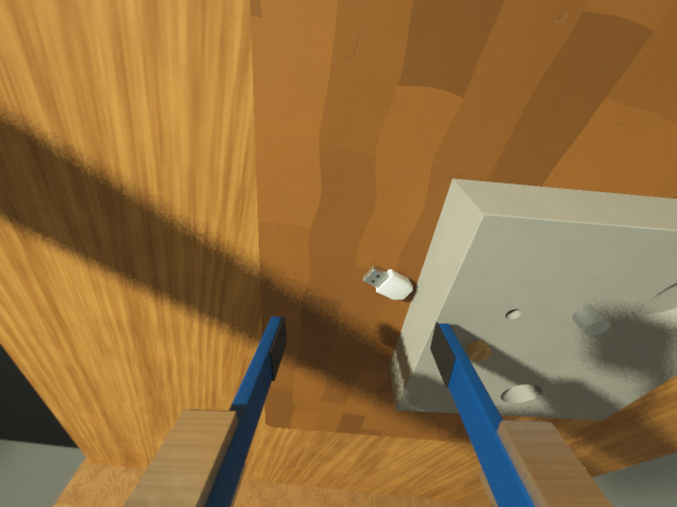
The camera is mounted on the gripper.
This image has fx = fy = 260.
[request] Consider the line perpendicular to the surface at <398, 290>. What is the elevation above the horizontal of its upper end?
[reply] 87 deg
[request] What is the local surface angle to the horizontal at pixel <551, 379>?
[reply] 0 deg
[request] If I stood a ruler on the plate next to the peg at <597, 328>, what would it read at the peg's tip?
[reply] 9 millimetres
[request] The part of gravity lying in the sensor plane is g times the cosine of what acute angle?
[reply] 54 deg
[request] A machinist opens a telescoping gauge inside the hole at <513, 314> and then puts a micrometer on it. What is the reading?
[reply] 8 millimetres
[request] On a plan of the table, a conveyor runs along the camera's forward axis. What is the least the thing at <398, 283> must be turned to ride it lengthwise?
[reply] 63 deg
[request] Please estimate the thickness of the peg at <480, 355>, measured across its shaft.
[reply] 12 millimetres
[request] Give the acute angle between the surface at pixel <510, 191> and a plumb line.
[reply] 0 deg
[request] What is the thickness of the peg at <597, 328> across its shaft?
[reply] 12 millimetres
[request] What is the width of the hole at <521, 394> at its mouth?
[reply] 29 millimetres
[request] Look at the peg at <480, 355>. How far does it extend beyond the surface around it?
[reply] 6 millimetres
